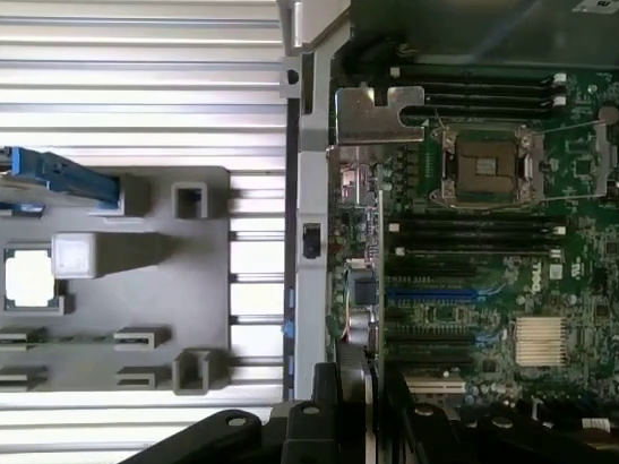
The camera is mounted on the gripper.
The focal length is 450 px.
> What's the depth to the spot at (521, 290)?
0.397 m
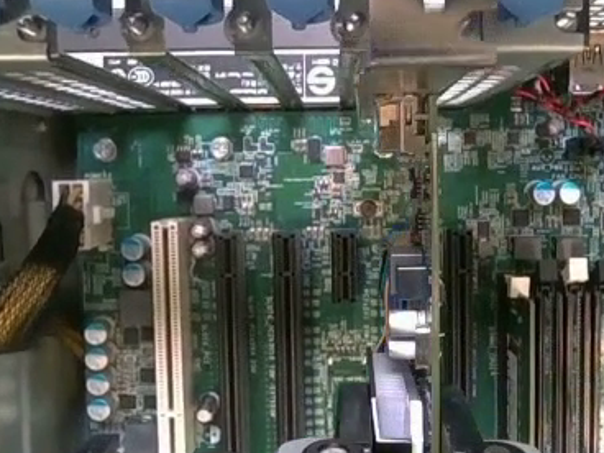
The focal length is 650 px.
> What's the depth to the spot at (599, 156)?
0.224 m
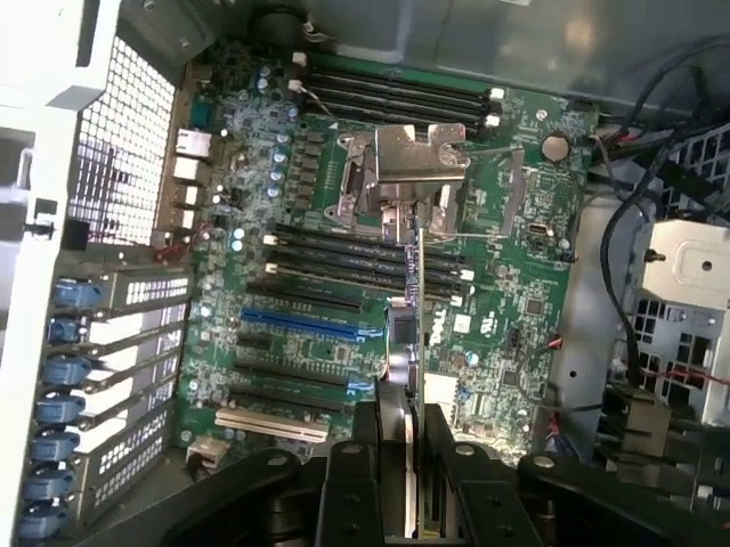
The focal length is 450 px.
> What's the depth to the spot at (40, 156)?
0.195 m
